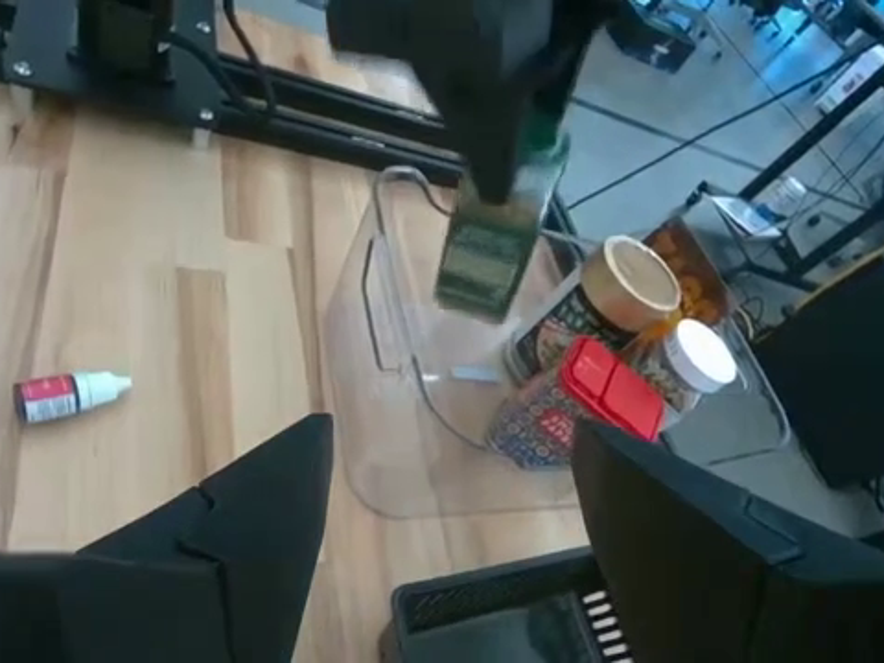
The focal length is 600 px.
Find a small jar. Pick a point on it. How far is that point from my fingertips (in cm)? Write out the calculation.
Where the fingertips would meet: pixel (468, 436), depth ≈ 10.9 cm
Small jar: pixel (686, 365), depth ≈ 34.1 cm
Ahead = object depth − fingertip depth = 34.1 − 10.9 = 23.2 cm
Right of the fingertips ≈ 14.8 cm
Down from the fingertips ≈ -0.1 cm
Straight-line distance = √(ahead² + right² + down²) = √(23.2² + 14.8² + (-0.1)²) = 27.5 cm
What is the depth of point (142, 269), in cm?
34.0
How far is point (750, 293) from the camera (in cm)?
249.0
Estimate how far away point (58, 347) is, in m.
0.294
